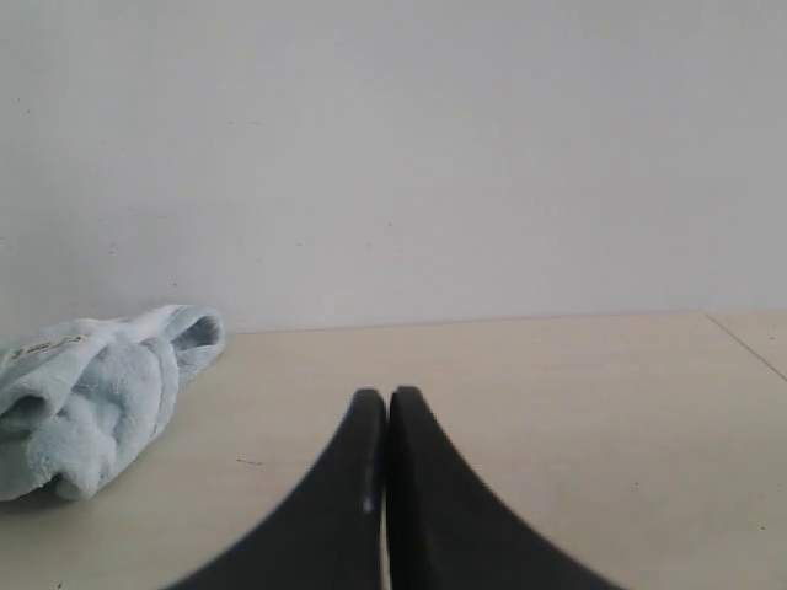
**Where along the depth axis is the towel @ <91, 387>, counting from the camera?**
~0.445 m

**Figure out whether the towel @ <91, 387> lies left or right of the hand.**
left

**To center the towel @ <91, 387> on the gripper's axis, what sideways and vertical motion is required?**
left: 0.215 m / down: 0.165 m

